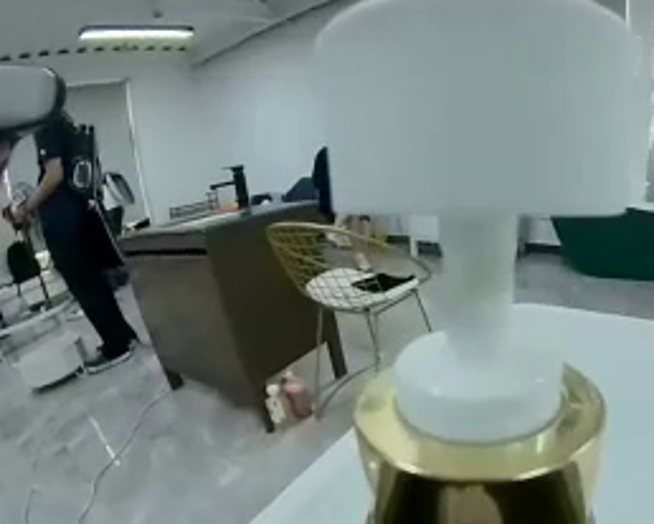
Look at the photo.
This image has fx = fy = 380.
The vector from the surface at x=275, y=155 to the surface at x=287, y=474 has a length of 14.9 feet.
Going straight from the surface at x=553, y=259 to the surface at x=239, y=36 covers 15.3 feet.
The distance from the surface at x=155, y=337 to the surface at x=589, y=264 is 8.8 feet.
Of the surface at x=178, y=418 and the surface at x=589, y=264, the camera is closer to the surface at x=178, y=418.
